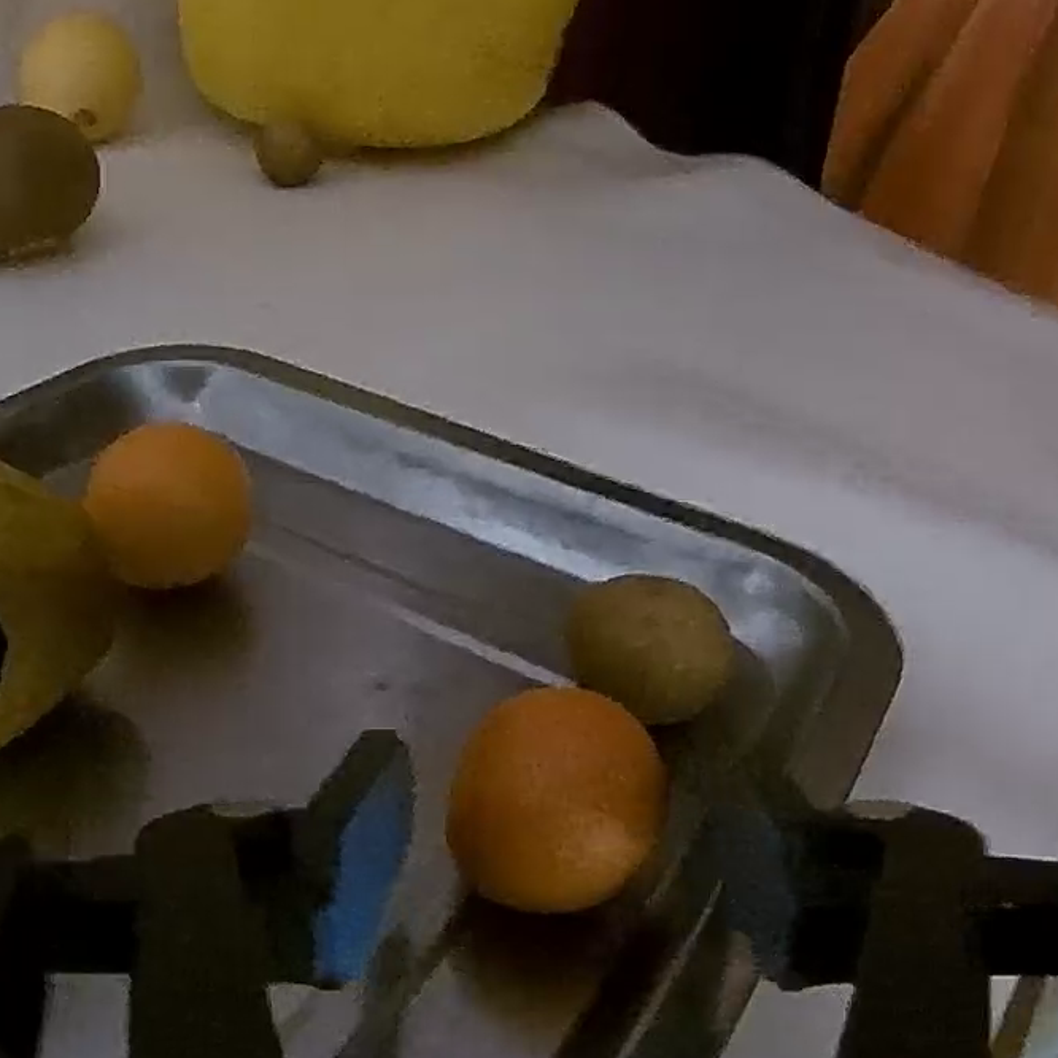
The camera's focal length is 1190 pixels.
Pushing the small orange located at (561, 782) to the round pale fruit located at (84, 72) moves it, in depth from the camera, farther
Toward the round pale fruit located at (84, 72), the small orange located at (561, 782) must move in the image in this vertical direction: up.
In the image, the small orange located at (561, 782) is, relative to the round pale fruit located at (84, 72), on the right.
